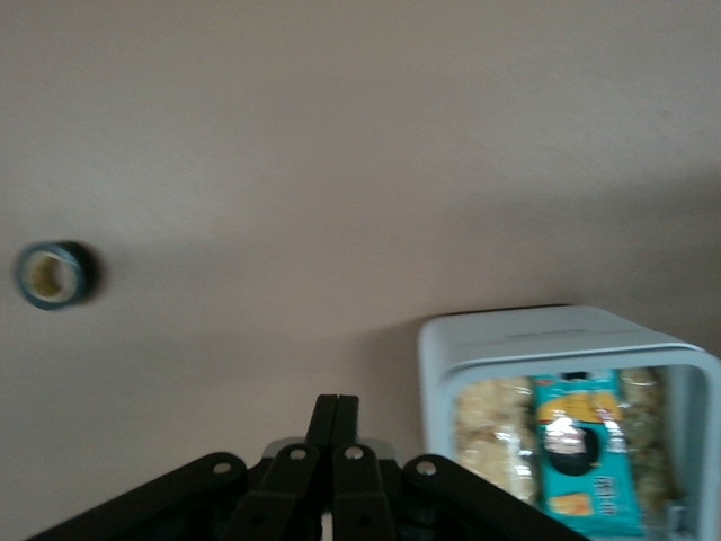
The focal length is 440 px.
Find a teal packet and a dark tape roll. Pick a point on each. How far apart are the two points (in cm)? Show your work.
Teal packet: pixel (587, 479), depth: about 25.5 cm
Dark tape roll: pixel (56, 273), depth: about 34.1 cm
Offset across the image: about 39.3 cm
Depth offset = 34.1 - 25.5 = 8.6 cm
Total distance = sqrt(offset across the image^2 + depth offset^2) = sqrt(39.3^2 + 8.6^2) = 40.2 cm
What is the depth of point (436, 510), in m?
0.103
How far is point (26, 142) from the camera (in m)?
0.326
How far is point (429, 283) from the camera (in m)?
0.335
